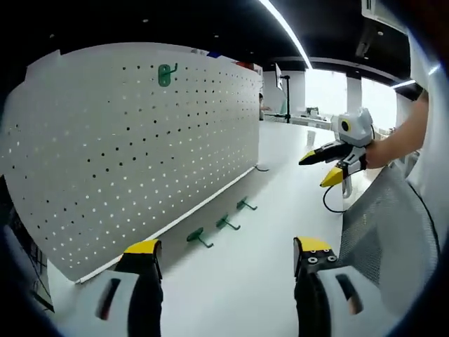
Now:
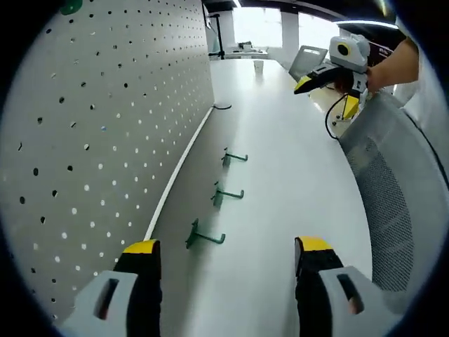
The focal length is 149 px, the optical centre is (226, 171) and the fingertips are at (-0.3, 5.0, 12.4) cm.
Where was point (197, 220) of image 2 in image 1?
[202, 228]
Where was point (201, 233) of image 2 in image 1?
[200, 237]
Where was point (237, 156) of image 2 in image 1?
[249, 205]
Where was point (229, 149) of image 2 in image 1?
[247, 199]
